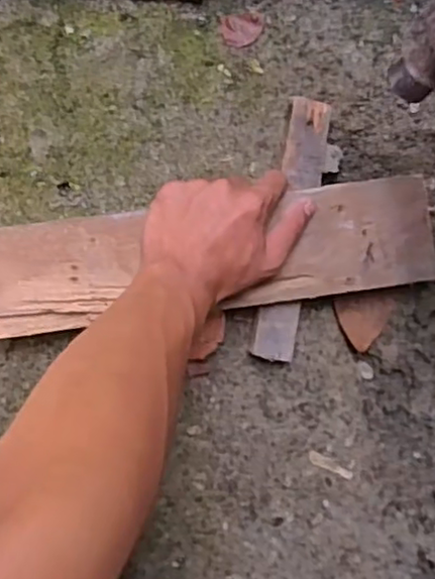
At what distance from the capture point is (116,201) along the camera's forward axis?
529 mm

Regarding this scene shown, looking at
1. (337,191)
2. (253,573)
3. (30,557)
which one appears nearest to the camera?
(30,557)

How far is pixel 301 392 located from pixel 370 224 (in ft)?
0.49

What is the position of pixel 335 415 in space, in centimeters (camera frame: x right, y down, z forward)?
(9.3, 9.7, 55.6)

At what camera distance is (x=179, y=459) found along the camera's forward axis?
0.56 metres

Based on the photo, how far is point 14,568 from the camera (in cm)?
21.0

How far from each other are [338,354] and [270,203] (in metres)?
0.16

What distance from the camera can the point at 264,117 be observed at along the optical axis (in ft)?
1.74

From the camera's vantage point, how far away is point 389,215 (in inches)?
20.17

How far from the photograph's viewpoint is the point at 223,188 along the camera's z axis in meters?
0.47

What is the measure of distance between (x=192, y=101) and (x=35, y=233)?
0.557 feet

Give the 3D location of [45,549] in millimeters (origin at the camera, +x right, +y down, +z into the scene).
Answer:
(-55, 80, 215)

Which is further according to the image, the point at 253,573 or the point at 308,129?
the point at 253,573

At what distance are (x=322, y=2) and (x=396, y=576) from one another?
0.47 m

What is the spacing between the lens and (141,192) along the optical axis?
528 mm

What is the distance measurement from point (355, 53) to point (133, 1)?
193mm

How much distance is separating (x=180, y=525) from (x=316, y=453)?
0.12m

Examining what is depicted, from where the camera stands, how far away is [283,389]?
1.816 ft

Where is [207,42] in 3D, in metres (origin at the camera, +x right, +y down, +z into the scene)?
(-0.008, -0.208, 0.520)

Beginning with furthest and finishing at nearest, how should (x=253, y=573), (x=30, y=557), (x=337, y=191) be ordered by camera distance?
(x=253, y=573)
(x=337, y=191)
(x=30, y=557)

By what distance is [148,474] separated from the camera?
0.857 feet

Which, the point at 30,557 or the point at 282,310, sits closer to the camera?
the point at 30,557

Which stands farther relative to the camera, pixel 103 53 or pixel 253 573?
pixel 253 573
